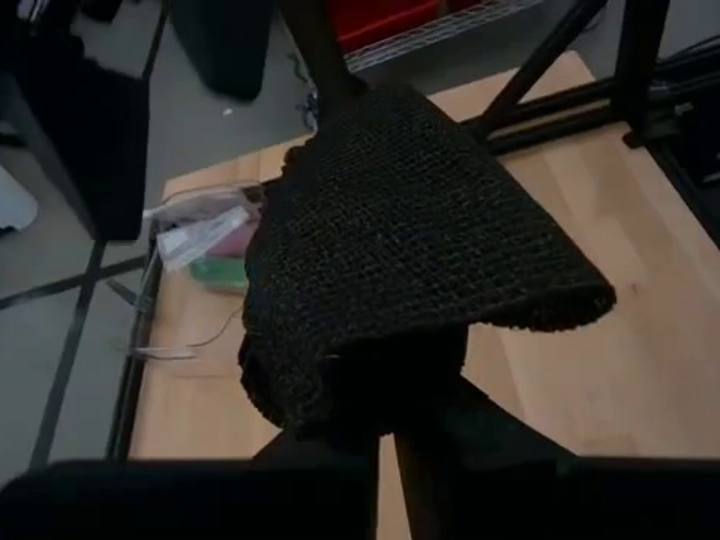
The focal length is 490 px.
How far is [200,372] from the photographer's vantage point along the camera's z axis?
0.632m

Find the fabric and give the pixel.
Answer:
[416,257]

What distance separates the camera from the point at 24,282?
2267mm

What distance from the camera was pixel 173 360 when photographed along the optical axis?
2.158 ft

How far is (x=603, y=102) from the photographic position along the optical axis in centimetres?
69.4

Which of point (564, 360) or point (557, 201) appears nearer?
point (564, 360)

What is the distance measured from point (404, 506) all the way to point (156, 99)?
311.4cm

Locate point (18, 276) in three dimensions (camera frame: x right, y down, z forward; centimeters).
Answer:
(-167.6, 3.3, 230.7)

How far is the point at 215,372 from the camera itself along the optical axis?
62.5 cm

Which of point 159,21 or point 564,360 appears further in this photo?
point 159,21

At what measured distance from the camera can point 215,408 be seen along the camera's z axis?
595mm

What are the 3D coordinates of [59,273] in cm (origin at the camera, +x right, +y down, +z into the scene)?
(-142.1, 1.8, 223.0)

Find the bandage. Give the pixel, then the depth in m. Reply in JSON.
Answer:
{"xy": [363, 398], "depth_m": 0.074}

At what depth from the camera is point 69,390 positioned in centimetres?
178.9

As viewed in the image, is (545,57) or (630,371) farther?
(545,57)

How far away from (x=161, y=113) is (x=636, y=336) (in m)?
2.977

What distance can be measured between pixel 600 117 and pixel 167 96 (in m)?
2.885

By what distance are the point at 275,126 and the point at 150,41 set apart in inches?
72.51

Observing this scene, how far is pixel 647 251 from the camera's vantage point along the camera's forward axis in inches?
22.02
